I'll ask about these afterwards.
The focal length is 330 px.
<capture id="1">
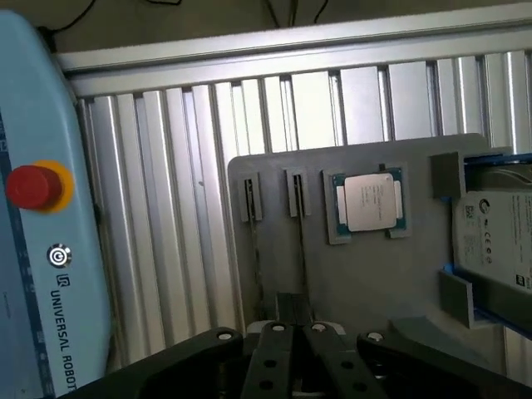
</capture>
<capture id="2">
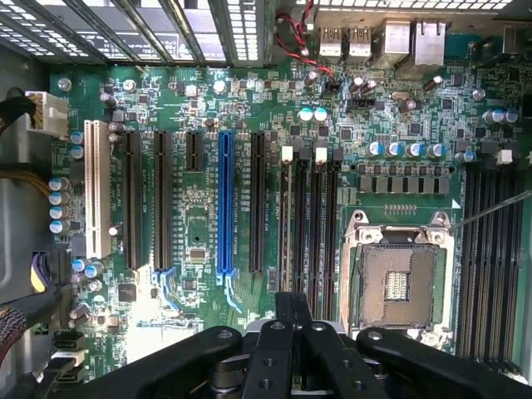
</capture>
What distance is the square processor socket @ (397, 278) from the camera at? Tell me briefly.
219 millimeters or so.
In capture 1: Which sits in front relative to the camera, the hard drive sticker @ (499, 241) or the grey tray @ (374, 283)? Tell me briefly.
The hard drive sticker, by the look of it.
